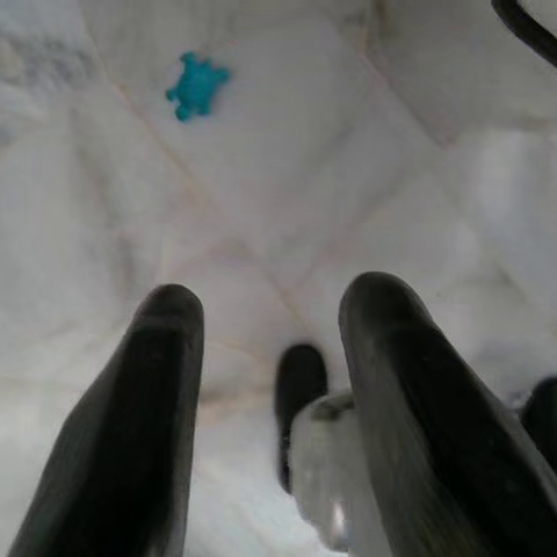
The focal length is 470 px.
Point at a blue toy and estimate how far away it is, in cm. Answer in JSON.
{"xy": [202, 80], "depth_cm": 65.6}
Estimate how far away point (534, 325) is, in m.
0.626
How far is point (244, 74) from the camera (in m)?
0.655
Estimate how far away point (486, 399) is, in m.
0.074
